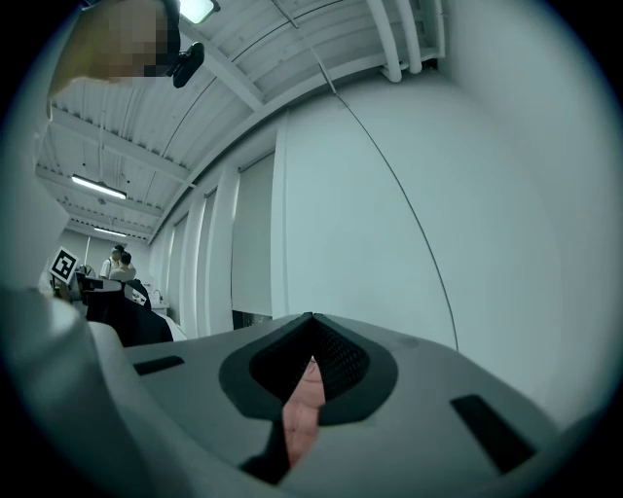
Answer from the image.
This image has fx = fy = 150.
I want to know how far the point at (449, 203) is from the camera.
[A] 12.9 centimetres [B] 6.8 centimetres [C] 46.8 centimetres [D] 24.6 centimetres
C
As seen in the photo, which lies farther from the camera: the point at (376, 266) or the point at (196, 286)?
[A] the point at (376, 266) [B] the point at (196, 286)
B
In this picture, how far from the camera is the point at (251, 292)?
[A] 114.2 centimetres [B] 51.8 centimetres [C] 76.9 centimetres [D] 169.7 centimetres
A
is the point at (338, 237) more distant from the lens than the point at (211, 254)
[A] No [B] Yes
A
